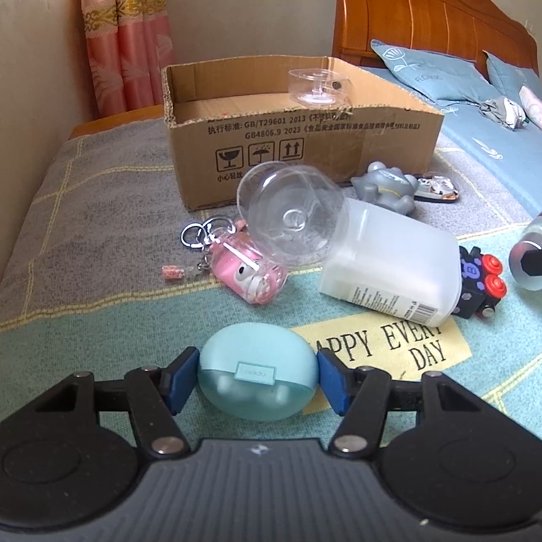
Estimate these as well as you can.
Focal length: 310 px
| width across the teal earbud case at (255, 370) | 0.052 m |
